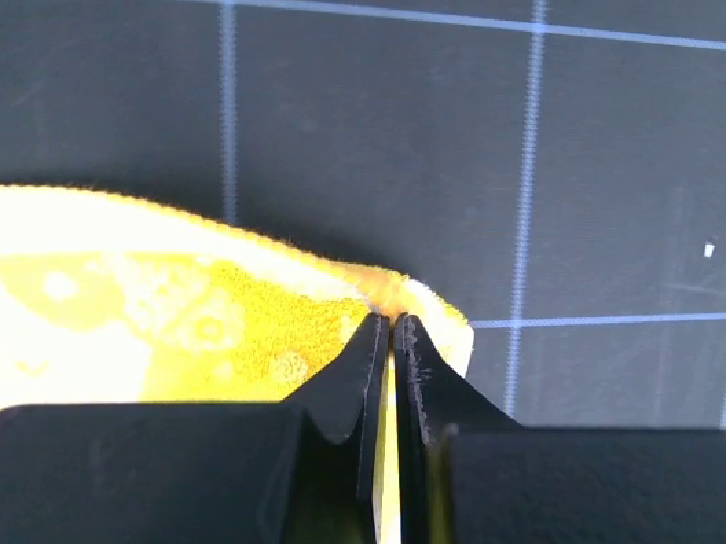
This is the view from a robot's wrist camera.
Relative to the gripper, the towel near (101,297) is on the left.
